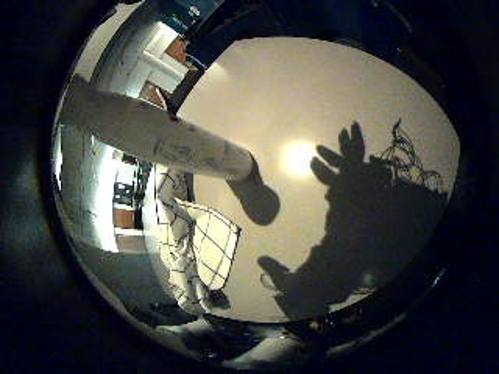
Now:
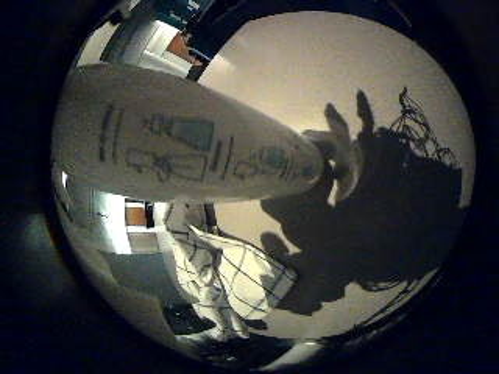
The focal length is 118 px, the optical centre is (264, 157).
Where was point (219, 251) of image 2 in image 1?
[193, 223]
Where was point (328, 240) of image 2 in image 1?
[254, 199]
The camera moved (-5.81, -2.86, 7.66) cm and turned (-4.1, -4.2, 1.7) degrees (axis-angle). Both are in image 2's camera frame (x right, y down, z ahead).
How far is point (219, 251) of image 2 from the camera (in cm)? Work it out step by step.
In image 1: (193, 223)
Lens distortion: too large to triangulate
Estimated depth ≈ 15.8 cm
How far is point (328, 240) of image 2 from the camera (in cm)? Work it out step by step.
In image 1: (254, 199)
Lens distortion: too large to triangulate
Estimated depth ≈ 8.3 cm
